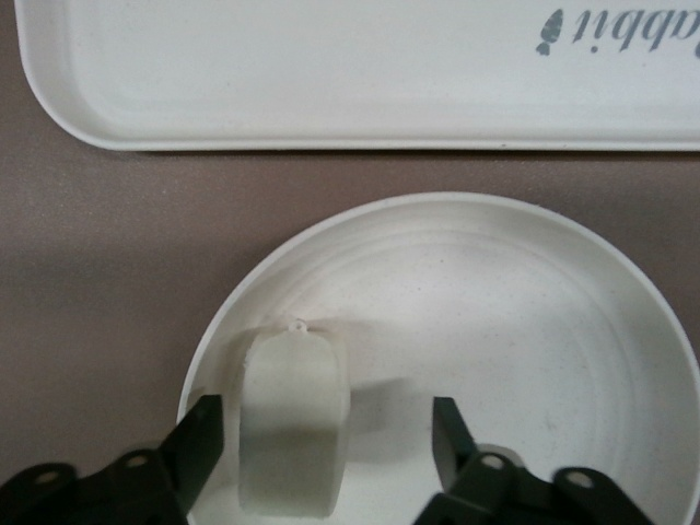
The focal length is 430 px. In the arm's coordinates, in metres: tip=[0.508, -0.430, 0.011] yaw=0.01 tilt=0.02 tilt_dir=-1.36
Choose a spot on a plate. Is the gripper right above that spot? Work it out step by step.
Plate: pixel (487, 301)
Going straight down, the gripper lands at: (326, 427)
Gap right in the image ≈ 0.065 m
Gap up in the image ≈ 0.046 m
Image right, in the arm's axes = (cos(yaw), sin(yaw)) = (cos(0.01), sin(0.01)) = (1.000, 0.010)
Image up, in the arm's axes = (-sin(yaw), cos(yaw)) = (-0.010, 1.000)
Move = gap right * image right + gap up * image up = 0.065 * (1.000, 0.010) + 0.046 * (-0.010, 1.000) = (0.065, 0.047) m
Goal = tip + move = (0.508, -0.430) + (0.065, 0.047) = (0.573, -0.383) m
Distance to move = sqrt(0.065^2 + 0.047^2) = 0.080 m
Lined up (within 0.02 m)? 0.080 >= 0.02, so no
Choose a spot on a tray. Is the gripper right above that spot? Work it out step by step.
Tray: pixel (154, 73)
Going straight down, the gripper lands at: (326, 427)
Gap right in the image ≈ -0.061 m
Gap up in the image ≈ 0.136 m
Image right, in the arm's axes = (cos(yaw), sin(yaw)) = (cos(0.01), sin(0.01)) = (1.000, 0.010)
Image up, in the arm's axes = (-sin(yaw), cos(yaw)) = (-0.010, 1.000)
Move = gap right * image right + gap up * image up = -0.061 * (1.000, 0.010) + 0.136 * (-0.010, 1.000) = (-0.062, 0.135) m
Goal = tip + move = (0.508, -0.430) + (-0.062, 0.135) = (0.446, -0.295) m
Distance to move = sqrt((-0.062)^2 + 0.135^2) = 0.149 m
Lined up (within 0.02 m)? 0.149 >= 0.02, so no
